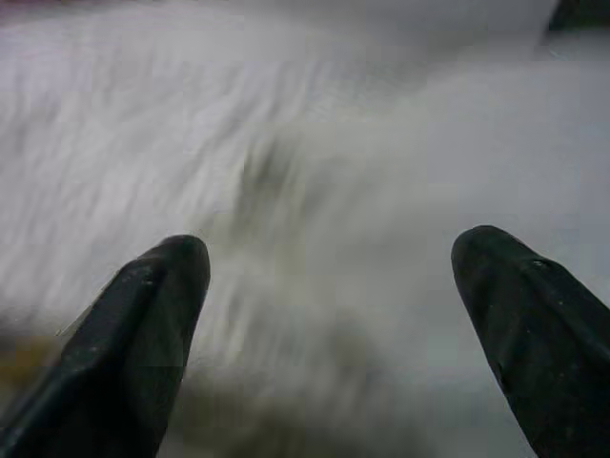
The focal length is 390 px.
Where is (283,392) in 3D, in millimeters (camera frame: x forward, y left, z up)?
(258, 17, -109)

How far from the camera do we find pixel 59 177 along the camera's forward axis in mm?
396

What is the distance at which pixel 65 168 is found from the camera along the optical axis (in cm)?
40.8

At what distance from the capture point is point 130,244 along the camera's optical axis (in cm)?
33.9

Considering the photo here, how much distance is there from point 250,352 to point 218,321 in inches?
1.36

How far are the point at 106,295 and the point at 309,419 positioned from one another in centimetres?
21.5

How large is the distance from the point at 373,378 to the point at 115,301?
168 mm

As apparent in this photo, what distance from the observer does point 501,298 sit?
0.267 feet

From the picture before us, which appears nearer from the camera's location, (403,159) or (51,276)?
(403,159)

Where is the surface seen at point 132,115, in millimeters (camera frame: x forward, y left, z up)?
(501, 227, 147)

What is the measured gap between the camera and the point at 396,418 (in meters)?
0.193

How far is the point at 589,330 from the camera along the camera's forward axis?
0.060 metres

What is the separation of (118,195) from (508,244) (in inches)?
15.12

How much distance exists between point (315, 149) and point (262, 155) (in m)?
0.046

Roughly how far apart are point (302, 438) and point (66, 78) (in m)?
0.582

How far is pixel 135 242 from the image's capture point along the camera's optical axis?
341mm

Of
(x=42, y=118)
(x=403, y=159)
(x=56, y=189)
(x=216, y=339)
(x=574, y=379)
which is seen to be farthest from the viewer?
(x=42, y=118)

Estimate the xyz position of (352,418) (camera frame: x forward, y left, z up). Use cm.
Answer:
(21.3, -2.4, -10.4)

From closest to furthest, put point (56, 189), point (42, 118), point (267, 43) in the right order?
point (56, 189) → point (42, 118) → point (267, 43)

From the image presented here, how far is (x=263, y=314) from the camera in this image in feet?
0.918

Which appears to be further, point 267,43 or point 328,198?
point 267,43

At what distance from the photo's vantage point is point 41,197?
0.373 meters

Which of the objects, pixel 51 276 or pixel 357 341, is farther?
pixel 51 276
